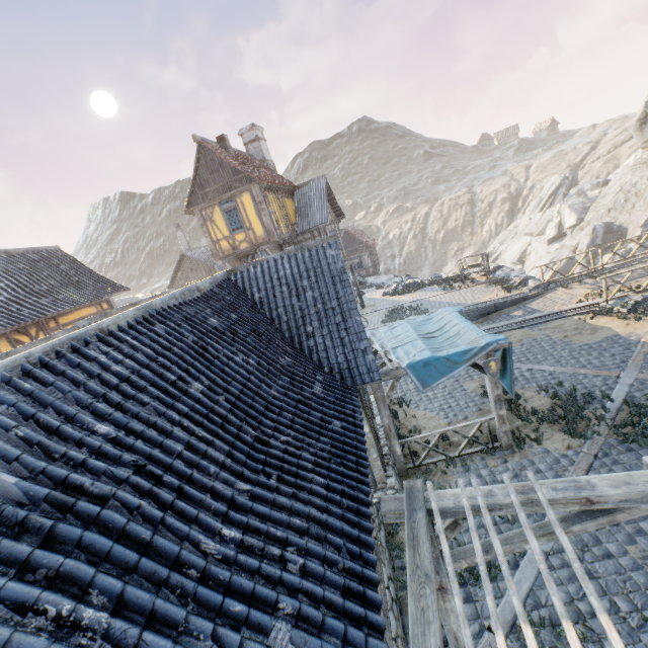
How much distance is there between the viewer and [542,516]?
6.52 m

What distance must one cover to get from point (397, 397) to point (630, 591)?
761 cm

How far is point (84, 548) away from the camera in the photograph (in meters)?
2.14

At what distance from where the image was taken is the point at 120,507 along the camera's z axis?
2.47 m

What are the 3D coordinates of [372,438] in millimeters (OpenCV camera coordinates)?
(1155, 2760, 7781)

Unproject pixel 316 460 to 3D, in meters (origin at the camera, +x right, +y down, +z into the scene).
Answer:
(-0.10, 1.75, 4.16)

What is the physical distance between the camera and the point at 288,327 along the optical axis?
25.3 ft

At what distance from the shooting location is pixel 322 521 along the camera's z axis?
11.0 feet

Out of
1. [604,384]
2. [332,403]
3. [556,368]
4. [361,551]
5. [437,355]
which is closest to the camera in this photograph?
[361,551]

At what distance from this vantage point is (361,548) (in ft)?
11.0

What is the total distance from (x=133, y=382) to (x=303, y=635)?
2846 mm

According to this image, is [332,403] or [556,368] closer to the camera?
[332,403]

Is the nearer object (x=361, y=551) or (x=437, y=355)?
(x=361, y=551)

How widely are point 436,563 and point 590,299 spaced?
49.9ft

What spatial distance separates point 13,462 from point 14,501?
301 millimetres

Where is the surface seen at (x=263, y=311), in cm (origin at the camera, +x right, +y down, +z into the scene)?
(-149, -31, 800)

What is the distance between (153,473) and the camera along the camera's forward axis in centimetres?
283

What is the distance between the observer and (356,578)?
3.01 metres

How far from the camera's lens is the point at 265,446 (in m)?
4.08

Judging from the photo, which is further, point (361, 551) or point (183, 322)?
point (183, 322)

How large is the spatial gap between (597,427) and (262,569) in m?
9.10

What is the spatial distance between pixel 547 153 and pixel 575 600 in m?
91.0

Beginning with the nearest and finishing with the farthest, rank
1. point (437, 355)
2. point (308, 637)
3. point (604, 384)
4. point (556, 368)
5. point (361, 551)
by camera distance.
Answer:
point (308, 637)
point (361, 551)
point (437, 355)
point (604, 384)
point (556, 368)
